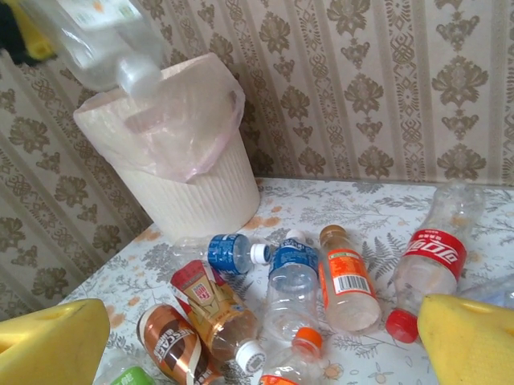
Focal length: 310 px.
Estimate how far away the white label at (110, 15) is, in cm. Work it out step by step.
Real span ≈ 6.2 cm
Opposite edges: (69, 15), (140, 15)
Span in the image = 140 - 69 = 71 px
Depth = focal length × real span / span in the image = 310 × 6.2 / 71 = 27.1 cm
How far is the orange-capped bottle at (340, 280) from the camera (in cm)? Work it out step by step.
Real span ≈ 5.4 cm
Opposite edges: (321, 287), (366, 272)
Span in the image = √((366 - 321)² + (287 - 272)²) = 47 px
Depth = focal length × real span / span in the image = 310 × 5.4 / 47 = 35.6 cm
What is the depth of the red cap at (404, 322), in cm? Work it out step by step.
Real span ≈ 2.9 cm
Opposite edges: (396, 339), (409, 313)
Span in the image = √((409 - 396)² + (339 - 313)²) = 29 px
Depth = focal length × real span / span in the image = 310 × 2.9 / 29 = 31.0 cm
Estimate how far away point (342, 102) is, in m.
0.568
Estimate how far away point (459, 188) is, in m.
0.428
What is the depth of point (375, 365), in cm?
32.0
